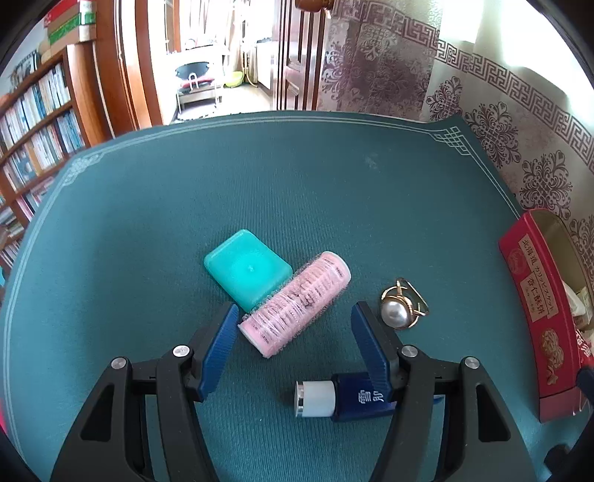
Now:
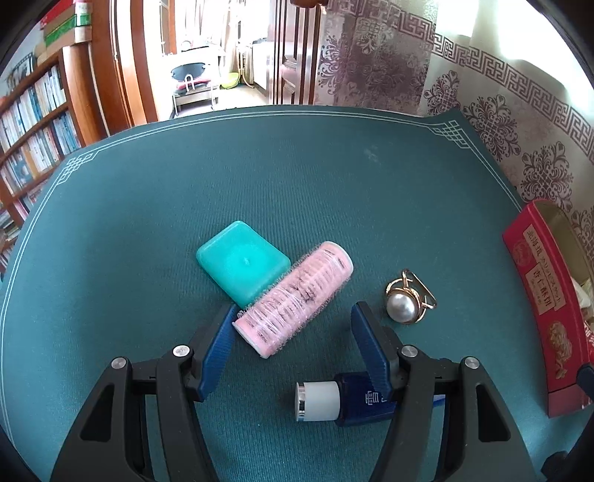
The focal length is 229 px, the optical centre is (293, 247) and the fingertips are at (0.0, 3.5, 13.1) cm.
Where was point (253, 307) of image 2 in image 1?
[257, 311]
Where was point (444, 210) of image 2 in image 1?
[442, 218]
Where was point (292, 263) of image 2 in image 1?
[294, 271]
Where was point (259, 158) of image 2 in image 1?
[263, 165]
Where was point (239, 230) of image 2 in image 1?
[244, 238]
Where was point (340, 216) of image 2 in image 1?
[339, 224]
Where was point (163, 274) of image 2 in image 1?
[171, 279]
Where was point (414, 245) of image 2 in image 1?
[410, 253]
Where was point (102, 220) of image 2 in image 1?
[108, 224]
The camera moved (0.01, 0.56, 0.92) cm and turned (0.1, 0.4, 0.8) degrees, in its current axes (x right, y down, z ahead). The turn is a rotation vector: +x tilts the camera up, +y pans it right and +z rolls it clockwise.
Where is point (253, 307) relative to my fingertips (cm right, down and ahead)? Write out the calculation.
Match in image 1: (257, 311)
Lens distortion: small
With the camera's turn undone = (257, 311) rotated by (-0.1, -0.4, -0.8) degrees = (256, 312)
Disparity in y = 312 - 307 = 5 px, too small to triangulate
Depth: about 10.6 cm
Right of the camera = (x - centre x) * depth / focal length = (253 - 293) * 10.6 / 229 = -1.9 cm
Down from the camera = (y - centre y) * depth / focal length = (307 - 247) * 10.6 / 229 = 2.8 cm
Offset = (right, down, depth) - fingertips = (-1.9, 2.8, 10.6) - (0.0, 3.5, 13.1) = (-1.9, -0.7, -2.5) cm
Would closing now pinch that exact spot? maybe
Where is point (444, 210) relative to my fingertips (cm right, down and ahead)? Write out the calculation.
Match in image 1: (442, 218)
Lens distortion: too large to triangulate
Depth: about 19.1 cm
Right of the camera: about 15.2 cm
Down from the camera: about -3.8 cm
Offset = (right, down, depth) - fingertips = (15.2, -3.8, 19.1) - (0.0, 3.5, 13.1) = (15.2, -7.3, 6.0) cm
Would closing now pinch that exact spot? no
